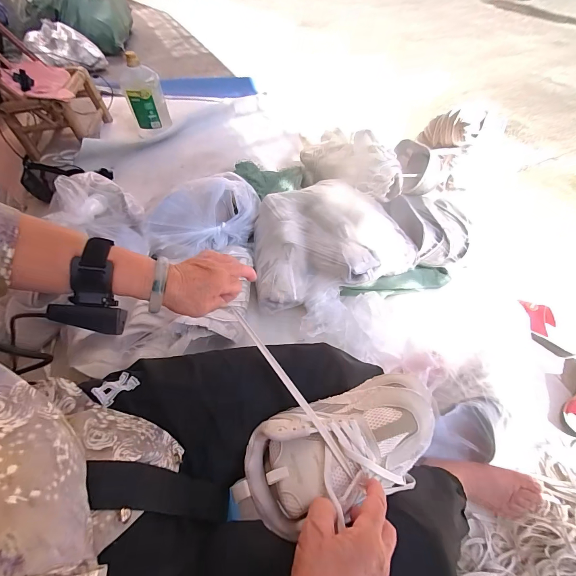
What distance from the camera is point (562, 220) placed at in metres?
1.282

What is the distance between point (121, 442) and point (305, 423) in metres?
0.183

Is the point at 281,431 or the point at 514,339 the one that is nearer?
the point at 281,431

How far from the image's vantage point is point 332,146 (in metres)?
1.166

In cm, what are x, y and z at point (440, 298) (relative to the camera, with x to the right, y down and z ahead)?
(48.9, 3.3, 100.1)

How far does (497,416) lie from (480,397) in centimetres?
4.3

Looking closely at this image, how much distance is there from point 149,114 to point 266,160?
582 millimetres

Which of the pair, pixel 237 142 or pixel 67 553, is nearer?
pixel 67 553

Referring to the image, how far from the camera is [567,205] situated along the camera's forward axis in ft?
4.399

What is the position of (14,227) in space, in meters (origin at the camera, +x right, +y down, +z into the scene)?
(-0.244, -0.054, 0.278)

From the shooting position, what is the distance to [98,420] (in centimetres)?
27.1

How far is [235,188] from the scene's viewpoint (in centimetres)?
84.5

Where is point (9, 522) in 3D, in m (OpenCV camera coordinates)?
(-0.117, 0.098, 0.131)

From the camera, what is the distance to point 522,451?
70.9cm

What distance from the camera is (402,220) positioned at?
1.033m

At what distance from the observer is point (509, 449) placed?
70.6 cm

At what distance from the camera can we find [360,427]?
13.70 inches

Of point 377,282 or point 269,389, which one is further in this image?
point 377,282

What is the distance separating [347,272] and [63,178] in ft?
2.420

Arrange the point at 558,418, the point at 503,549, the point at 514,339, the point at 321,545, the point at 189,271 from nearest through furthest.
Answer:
the point at 321,545, the point at 189,271, the point at 503,549, the point at 558,418, the point at 514,339

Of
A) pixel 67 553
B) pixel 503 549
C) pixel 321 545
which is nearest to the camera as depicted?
pixel 67 553

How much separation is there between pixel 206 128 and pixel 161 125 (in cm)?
21.1

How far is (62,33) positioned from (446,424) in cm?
295.0
